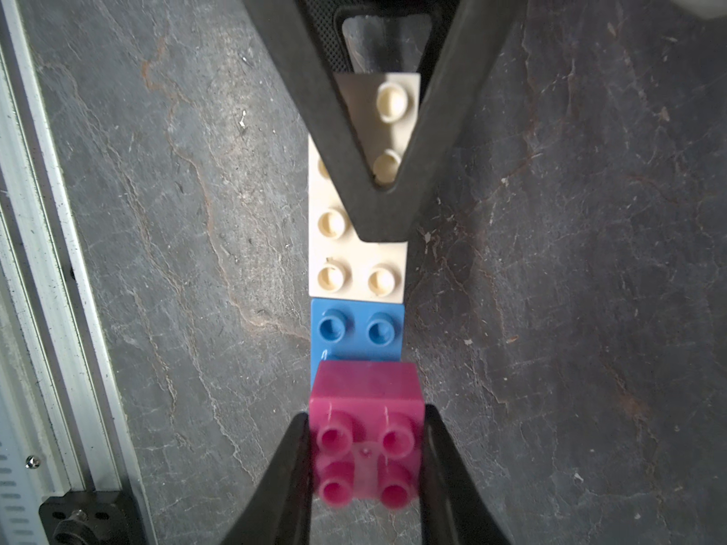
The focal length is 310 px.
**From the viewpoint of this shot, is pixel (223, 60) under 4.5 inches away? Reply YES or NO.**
NO

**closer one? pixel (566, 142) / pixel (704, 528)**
pixel (566, 142)

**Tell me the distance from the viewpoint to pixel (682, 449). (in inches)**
approx. 7.6 inches

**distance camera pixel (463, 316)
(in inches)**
approx. 7.1 inches

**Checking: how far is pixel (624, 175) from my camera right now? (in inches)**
approx. 6.3 inches

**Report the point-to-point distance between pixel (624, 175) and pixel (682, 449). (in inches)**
approx. 6.4 inches

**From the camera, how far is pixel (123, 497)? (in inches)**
approx. 8.9 inches

